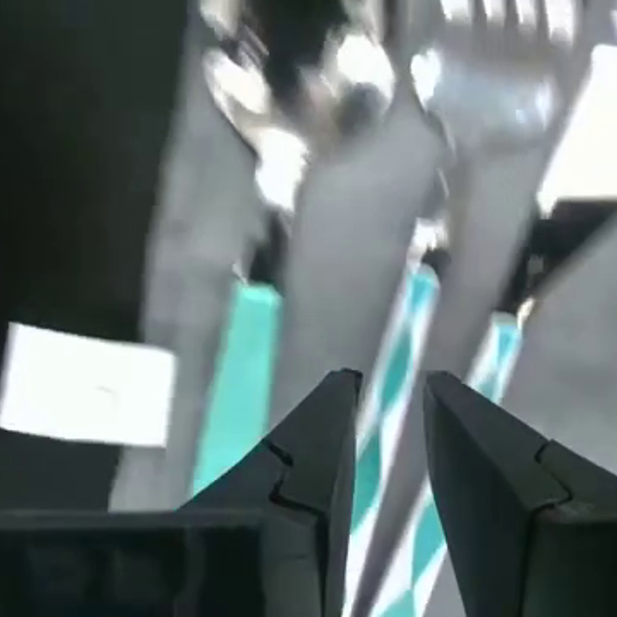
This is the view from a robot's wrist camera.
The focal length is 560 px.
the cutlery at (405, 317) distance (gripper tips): 2.6 cm
